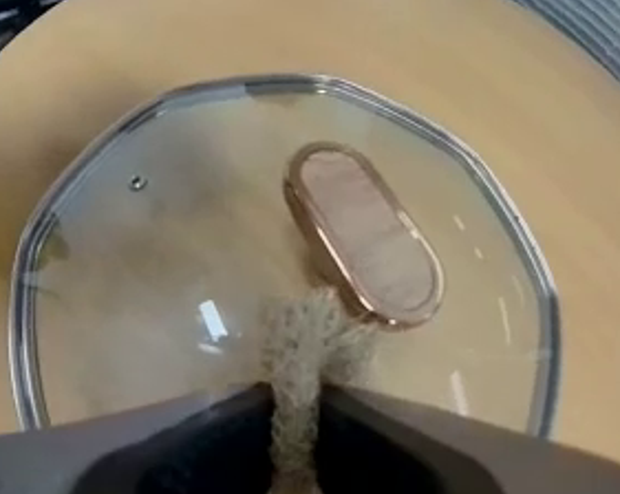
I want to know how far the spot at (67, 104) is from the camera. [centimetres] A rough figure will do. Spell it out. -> Nineteen centimetres
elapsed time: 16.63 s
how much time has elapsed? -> 16.63 s
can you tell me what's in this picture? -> a gripper holds a frayed beige strand over a clear round lid with a copper-rimmed oval handle, which sits on a light tan round surface.
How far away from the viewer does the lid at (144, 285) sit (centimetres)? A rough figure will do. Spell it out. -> Sixteen centimetres
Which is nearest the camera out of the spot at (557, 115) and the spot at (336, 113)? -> The spot at (336, 113)
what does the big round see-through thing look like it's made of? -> clear glass with a metal rim
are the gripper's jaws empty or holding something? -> they're holding a piece of frayed, beige, rope-like material.
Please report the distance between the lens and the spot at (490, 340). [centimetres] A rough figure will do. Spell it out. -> Eighteen centimetres
